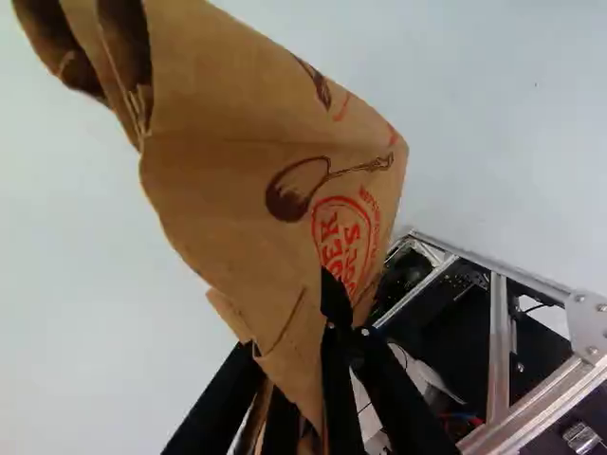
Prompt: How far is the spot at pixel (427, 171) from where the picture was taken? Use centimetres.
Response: 68.1

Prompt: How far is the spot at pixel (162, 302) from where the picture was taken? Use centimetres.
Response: 75.6

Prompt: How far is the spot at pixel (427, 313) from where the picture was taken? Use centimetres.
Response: 40.8

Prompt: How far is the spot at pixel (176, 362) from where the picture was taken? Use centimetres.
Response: 79.8

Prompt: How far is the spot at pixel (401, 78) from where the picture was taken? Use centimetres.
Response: 64.2

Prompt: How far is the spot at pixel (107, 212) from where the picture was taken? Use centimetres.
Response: 69.6

